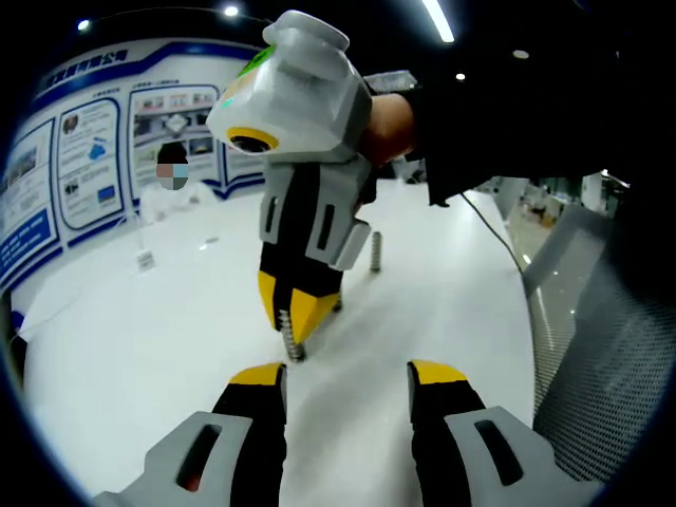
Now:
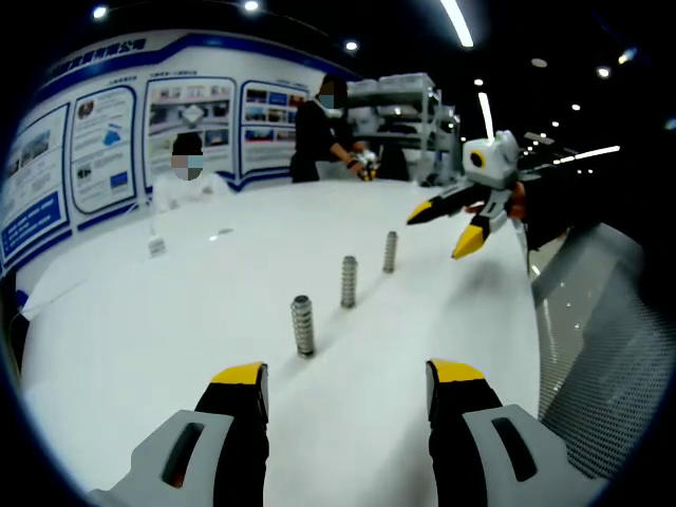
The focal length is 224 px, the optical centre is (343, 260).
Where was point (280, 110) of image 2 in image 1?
hidden
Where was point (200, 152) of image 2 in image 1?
[185, 161]
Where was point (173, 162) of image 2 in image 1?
[159, 172]
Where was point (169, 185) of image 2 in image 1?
[156, 196]
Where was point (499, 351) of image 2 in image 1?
[490, 344]
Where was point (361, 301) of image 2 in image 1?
[350, 303]
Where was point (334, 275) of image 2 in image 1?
hidden
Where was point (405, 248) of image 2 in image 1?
[390, 247]
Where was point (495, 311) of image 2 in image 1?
[485, 304]
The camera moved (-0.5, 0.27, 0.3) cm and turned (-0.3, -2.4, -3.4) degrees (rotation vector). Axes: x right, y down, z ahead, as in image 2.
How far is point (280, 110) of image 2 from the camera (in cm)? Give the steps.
Same point in image 1: hidden, so can't triangulate
Depth by eye ≈ 203.4 cm
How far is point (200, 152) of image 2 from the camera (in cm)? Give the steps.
Same point in image 1: (185, 161)
Lens distortion: too large to triangulate
Depth by eye ≈ 157.2 cm
